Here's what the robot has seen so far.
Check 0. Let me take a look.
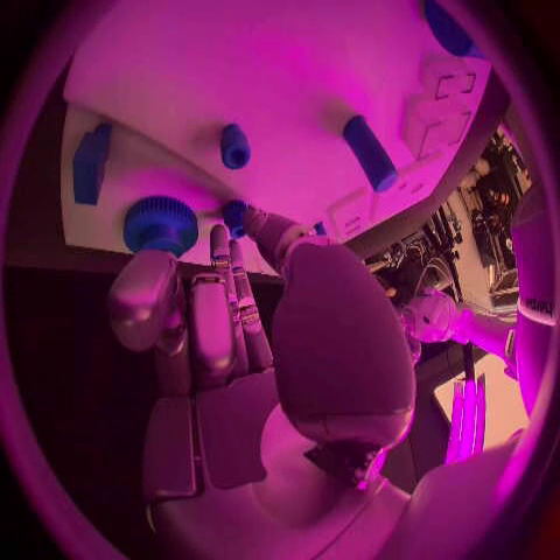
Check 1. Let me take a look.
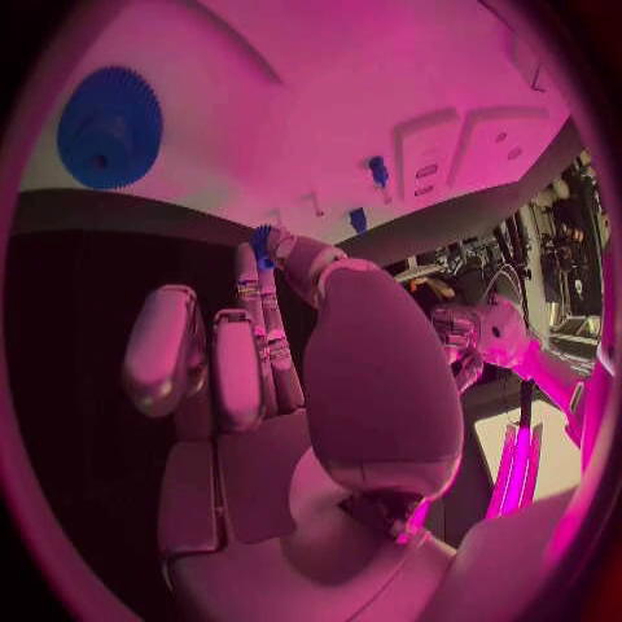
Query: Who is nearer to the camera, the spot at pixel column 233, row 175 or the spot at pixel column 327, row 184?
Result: the spot at pixel column 233, row 175
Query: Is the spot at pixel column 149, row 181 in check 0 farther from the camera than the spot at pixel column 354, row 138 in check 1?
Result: no
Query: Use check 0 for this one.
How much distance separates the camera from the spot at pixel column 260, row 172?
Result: 9.3 centimeters
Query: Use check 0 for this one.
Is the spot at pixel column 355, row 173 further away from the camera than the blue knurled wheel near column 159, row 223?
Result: yes
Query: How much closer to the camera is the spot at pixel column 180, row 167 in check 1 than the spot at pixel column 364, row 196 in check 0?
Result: 7.8 centimeters
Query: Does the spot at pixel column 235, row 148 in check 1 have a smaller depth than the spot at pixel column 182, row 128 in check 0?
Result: no
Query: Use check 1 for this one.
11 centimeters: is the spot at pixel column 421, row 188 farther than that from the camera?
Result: yes
